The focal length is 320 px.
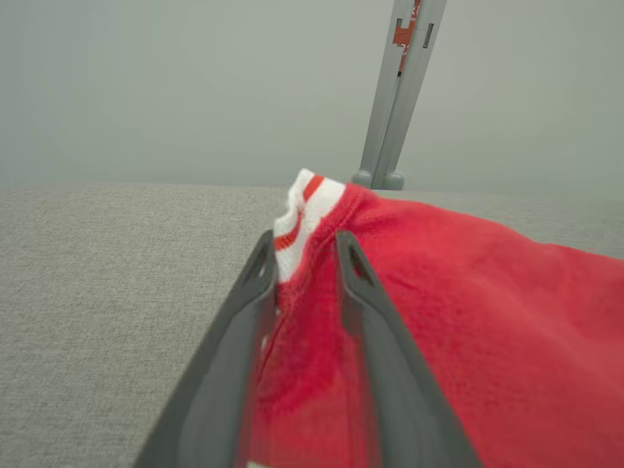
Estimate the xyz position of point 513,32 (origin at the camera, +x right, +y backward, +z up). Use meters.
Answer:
(0.317, -0.491, 0.318)

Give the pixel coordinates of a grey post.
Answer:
[395,98]

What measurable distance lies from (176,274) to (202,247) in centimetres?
2.9

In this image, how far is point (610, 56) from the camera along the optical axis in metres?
0.52

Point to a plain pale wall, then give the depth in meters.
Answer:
[142, 84], 0.488 meters

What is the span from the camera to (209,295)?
0.19 metres

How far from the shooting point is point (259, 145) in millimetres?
572

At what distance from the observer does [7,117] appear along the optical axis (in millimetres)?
496

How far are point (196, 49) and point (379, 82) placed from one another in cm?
29.7

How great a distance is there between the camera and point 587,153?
2.104 ft

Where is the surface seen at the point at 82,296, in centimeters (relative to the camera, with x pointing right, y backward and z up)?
(-13.8, -18.3, -3.8)

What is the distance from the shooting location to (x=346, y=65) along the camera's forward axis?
50.3 cm

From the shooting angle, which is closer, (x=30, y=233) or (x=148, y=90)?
(x=30, y=233)

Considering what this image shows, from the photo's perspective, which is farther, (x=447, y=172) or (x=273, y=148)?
(x=447, y=172)

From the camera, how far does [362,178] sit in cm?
62.9

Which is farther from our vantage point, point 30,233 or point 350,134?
point 350,134

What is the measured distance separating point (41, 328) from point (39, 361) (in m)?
0.02

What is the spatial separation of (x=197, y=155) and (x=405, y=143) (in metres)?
0.39

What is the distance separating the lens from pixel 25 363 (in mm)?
150
